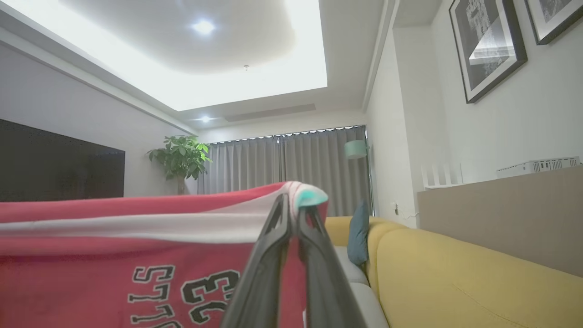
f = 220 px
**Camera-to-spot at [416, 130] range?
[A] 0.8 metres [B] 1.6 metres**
[B] 1.6 metres

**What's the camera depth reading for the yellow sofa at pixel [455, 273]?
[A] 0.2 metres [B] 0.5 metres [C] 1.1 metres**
[B] 0.5 metres

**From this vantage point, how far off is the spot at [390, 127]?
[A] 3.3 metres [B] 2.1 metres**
[B] 2.1 metres

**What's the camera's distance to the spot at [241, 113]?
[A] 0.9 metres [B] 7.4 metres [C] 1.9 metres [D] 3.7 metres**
[D] 3.7 metres

